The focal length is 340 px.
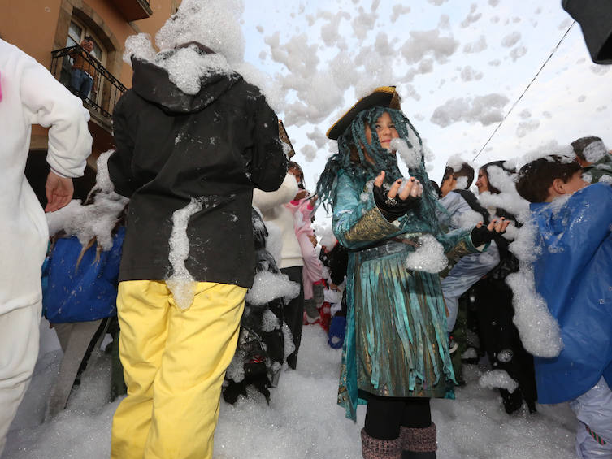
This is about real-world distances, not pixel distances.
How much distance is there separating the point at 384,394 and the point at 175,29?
1.81 metres

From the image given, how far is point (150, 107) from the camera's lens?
1369mm

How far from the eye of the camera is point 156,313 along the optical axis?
128 cm

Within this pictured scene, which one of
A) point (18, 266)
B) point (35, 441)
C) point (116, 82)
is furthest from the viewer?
point (116, 82)

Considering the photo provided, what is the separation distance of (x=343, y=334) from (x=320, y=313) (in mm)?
1094

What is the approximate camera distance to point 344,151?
5.67 feet

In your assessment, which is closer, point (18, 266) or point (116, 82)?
point (18, 266)

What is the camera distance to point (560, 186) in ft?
7.36

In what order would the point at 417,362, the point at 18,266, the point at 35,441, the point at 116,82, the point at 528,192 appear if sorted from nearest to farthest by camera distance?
the point at 18,266
the point at 417,362
the point at 35,441
the point at 528,192
the point at 116,82

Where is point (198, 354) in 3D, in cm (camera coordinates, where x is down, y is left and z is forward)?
(44, 38, 116)

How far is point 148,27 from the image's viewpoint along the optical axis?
1032 centimetres

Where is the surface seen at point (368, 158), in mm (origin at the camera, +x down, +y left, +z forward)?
(-339, -295, 1615)

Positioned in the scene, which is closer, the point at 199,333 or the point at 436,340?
the point at 199,333

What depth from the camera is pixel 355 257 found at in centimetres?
163

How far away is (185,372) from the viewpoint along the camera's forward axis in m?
1.14

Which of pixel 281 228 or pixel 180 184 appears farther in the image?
pixel 281 228

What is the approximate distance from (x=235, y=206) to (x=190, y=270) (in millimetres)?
305

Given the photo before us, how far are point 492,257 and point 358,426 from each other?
5.02 feet

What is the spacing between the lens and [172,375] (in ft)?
3.74

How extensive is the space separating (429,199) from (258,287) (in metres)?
1.06

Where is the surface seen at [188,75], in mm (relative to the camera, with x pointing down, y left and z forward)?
(-603, 464, 1309)

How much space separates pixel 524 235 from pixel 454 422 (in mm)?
1338

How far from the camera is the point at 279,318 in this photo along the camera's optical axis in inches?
85.6
